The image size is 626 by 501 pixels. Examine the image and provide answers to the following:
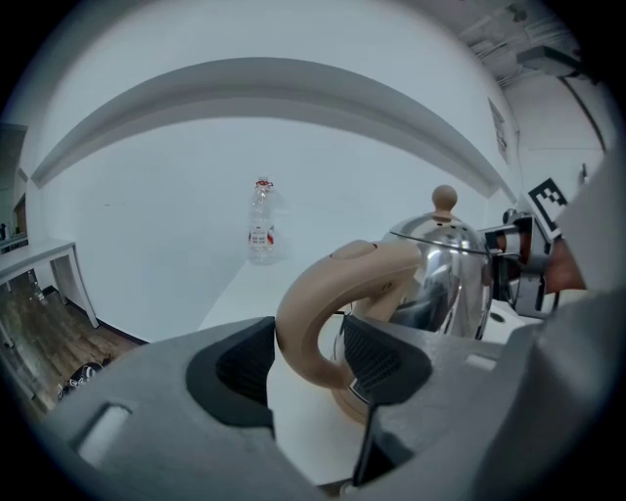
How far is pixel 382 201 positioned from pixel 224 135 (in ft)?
2.28

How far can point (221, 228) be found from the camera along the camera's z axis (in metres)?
0.51

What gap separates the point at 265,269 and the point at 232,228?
8.39 inches

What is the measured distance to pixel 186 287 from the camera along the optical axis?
1.755 ft

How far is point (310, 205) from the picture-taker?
1.811 feet

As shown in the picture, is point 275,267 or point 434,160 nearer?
point 275,267

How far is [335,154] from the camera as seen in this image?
20.23 inches

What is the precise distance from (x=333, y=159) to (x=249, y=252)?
0.47m

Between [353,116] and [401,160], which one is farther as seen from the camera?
[401,160]

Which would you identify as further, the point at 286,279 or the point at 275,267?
the point at 275,267

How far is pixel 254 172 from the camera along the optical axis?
48.2 centimetres

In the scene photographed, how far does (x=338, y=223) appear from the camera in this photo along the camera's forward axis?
59.0cm

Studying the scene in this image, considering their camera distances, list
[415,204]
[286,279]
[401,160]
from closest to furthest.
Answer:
[286,279] → [401,160] → [415,204]

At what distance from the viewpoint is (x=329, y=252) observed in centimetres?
61.6

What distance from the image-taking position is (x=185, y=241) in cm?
49.0

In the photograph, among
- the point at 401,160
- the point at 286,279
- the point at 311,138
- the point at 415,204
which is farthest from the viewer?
the point at 415,204

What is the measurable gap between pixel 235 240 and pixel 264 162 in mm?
311

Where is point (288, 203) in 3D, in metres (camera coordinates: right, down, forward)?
(-0.098, -0.173, 0.534)

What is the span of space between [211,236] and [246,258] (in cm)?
16.7

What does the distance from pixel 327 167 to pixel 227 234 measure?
0.46m

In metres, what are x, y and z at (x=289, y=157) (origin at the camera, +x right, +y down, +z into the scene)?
(-0.093, -0.340, 0.489)

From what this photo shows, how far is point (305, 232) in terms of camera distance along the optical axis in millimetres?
576

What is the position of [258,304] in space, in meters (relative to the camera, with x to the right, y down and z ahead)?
(-0.123, 0.124, 0.305)
